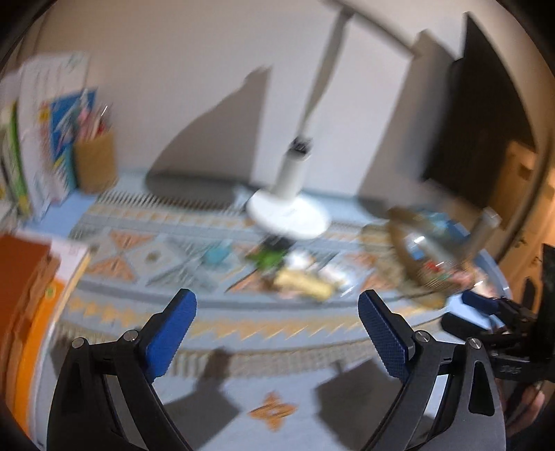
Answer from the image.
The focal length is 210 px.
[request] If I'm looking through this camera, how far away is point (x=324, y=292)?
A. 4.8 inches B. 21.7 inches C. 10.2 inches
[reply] C.
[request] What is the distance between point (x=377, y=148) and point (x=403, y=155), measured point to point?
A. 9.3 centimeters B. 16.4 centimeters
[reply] A.
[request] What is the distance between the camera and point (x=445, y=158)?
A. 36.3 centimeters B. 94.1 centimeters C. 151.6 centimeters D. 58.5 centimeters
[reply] A.
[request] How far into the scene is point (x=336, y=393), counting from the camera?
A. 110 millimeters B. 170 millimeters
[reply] B.
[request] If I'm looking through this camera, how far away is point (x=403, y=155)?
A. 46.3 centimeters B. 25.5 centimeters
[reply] A.
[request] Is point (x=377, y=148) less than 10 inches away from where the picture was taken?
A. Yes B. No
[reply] B.
